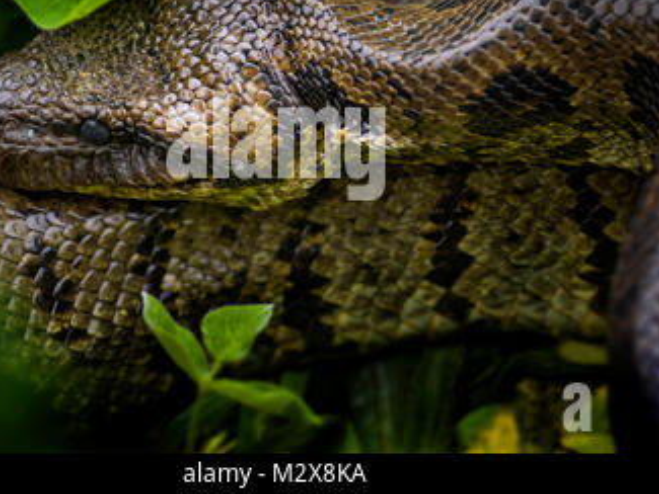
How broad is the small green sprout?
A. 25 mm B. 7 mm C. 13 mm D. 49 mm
D
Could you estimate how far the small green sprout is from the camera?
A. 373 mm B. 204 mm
A
